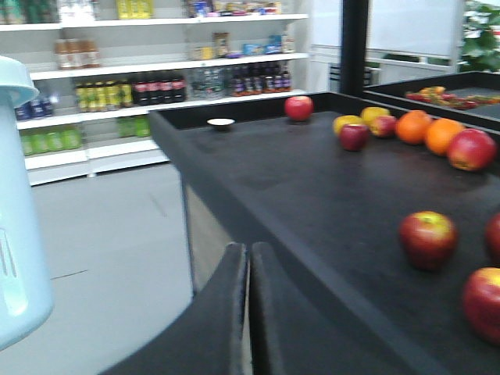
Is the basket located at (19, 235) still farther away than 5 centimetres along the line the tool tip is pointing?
Yes.
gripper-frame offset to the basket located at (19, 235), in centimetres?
13 centimetres left, 4 centimetres down, 10 centimetres forward.
